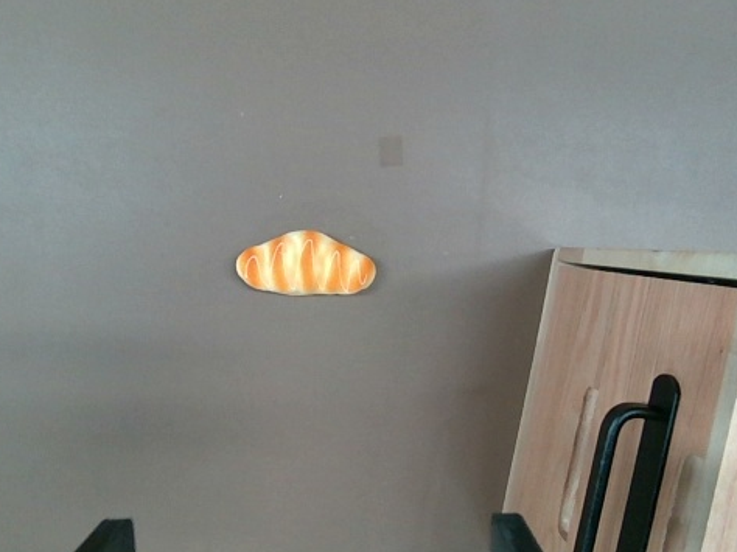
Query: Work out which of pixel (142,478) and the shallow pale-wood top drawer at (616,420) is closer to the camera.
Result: the shallow pale-wood top drawer at (616,420)
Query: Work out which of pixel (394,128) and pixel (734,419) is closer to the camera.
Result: pixel (734,419)
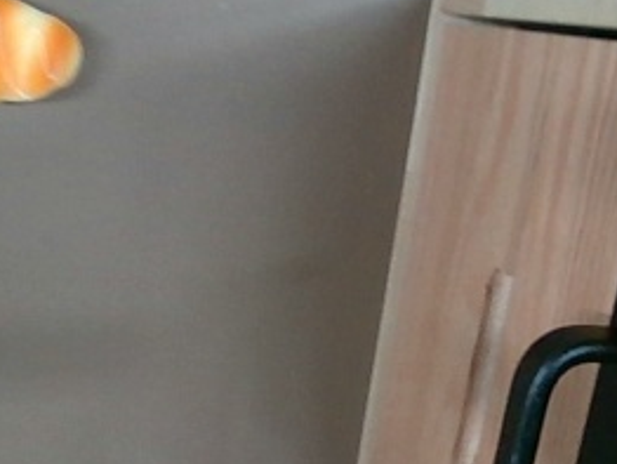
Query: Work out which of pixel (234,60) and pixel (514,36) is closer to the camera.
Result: pixel (514,36)
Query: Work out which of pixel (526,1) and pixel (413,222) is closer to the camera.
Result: pixel (526,1)
